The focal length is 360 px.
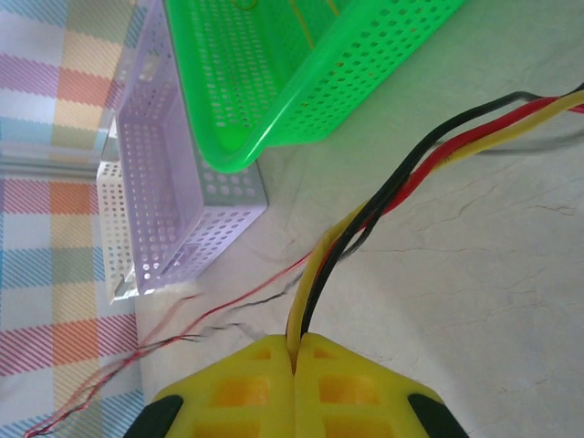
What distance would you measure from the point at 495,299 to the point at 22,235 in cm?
93.8

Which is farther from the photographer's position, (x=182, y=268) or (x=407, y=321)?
(x=182, y=268)

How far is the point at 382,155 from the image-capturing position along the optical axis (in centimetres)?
27.0

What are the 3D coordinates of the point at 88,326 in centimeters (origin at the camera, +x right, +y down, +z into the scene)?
(-45.3, 24.2, 81.1)

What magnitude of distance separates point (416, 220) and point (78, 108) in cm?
74.6

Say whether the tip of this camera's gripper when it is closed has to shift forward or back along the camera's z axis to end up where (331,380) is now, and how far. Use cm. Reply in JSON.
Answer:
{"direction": "back", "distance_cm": 2.2}

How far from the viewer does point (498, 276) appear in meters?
0.20

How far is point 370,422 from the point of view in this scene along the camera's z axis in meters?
0.06

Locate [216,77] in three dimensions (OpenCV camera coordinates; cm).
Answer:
(-6.6, -13.3, 33.3)

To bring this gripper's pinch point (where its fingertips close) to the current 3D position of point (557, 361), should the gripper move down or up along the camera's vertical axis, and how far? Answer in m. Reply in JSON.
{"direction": "down", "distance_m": 0.038}

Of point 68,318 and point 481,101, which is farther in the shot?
point 68,318

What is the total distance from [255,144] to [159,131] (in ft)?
1.57

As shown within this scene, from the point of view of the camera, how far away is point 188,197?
568mm

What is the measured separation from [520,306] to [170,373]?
0.60 metres

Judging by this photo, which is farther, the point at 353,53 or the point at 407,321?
the point at 407,321

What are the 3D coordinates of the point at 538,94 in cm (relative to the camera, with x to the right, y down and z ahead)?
(13.4, -6.7, 19.0)

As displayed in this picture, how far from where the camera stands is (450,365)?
22.8 centimetres

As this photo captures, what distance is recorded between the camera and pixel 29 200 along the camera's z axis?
841mm

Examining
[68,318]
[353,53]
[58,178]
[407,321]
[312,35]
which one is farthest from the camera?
[58,178]

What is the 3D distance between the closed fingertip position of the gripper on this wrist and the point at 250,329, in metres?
0.34

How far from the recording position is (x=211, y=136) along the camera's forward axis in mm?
298

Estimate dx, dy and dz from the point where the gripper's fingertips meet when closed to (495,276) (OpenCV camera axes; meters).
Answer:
(0.119, -0.002, 0.114)

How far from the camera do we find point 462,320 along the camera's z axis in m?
0.22

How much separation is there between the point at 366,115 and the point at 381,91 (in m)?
0.02

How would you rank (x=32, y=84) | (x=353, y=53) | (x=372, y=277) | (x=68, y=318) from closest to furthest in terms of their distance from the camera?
(x=353, y=53) → (x=372, y=277) → (x=32, y=84) → (x=68, y=318)

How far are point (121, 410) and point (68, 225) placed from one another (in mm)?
447

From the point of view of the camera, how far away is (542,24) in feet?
0.62
